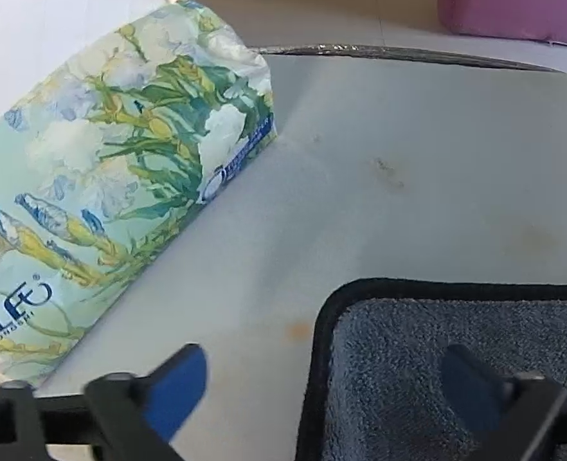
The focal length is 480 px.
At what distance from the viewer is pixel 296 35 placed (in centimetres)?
143.1

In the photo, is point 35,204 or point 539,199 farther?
point 539,199

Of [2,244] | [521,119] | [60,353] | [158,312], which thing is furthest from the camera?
[521,119]

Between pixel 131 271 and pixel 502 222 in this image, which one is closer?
pixel 131 271

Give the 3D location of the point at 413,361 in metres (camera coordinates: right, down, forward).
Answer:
(0.048, 0.049, 0.170)

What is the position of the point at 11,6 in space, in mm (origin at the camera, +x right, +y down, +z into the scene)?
(-102, -82, 143)

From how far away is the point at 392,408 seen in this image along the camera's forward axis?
0.160 meters

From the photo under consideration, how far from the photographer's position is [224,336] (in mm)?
193

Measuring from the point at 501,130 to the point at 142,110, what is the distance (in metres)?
0.191

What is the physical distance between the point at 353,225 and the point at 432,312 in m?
0.057

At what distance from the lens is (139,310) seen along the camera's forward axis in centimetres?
20.0

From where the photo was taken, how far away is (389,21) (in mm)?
1461

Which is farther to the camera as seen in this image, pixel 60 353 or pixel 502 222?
pixel 502 222

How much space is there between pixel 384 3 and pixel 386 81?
4.807ft

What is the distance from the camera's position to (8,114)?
0.484 ft

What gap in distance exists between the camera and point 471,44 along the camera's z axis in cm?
140.4

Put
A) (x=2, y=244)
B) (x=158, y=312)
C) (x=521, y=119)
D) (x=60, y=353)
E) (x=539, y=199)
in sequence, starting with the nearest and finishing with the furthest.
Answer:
(x=2, y=244) → (x=60, y=353) → (x=158, y=312) → (x=539, y=199) → (x=521, y=119)

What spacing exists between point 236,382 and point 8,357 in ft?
0.293

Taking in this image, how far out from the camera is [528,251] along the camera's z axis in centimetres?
20.5

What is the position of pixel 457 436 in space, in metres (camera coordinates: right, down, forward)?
(0.061, 0.074, 0.153)

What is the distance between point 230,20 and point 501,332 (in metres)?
1.531

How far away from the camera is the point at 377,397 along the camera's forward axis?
16.3cm

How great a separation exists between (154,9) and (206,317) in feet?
0.435
